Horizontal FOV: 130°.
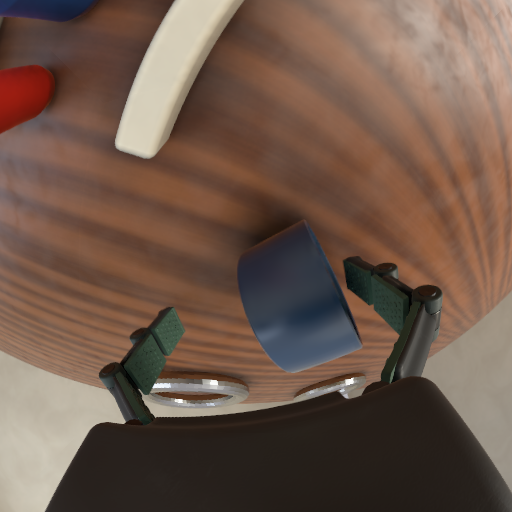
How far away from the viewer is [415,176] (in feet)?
0.554

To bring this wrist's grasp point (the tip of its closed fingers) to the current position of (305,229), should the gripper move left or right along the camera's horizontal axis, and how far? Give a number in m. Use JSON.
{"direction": "right", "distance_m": 0.029}

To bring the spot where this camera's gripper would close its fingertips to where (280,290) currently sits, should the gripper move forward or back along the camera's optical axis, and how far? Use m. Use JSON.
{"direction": "back", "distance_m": 0.038}

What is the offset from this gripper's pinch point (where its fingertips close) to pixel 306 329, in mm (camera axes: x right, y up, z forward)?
(26, -10, -44)

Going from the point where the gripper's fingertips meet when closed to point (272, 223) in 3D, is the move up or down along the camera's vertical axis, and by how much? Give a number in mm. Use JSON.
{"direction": "up", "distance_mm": 60}

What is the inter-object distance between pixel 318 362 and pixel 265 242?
9.3 centimetres

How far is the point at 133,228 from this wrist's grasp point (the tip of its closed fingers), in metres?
0.120

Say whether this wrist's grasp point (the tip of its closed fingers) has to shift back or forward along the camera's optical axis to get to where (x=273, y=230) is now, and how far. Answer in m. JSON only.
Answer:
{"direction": "forward", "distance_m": 0.028}

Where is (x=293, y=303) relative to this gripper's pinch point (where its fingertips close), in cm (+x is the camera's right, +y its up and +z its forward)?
(1.8, 0.5, -4.3)

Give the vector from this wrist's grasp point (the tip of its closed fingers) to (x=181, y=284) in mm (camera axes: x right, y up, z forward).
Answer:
(-81, 2, 61)

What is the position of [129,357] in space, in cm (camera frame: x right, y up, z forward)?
(-7.4, -6.0, 10.9)

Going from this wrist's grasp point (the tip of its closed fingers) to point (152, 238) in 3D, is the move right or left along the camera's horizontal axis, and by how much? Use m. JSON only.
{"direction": "left", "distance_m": 0.093}

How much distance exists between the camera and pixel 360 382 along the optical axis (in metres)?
0.653

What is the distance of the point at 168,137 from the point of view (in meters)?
0.122

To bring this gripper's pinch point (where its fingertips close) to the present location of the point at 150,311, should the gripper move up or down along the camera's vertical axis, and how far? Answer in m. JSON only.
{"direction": "down", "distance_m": 0.037}

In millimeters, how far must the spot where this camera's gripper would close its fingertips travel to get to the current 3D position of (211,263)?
69

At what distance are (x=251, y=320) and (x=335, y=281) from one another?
11.8 centimetres

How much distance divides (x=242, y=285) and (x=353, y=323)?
115mm

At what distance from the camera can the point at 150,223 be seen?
171mm

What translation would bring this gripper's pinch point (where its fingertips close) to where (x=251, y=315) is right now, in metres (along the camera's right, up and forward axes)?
(-0.006, -0.004, -0.034)
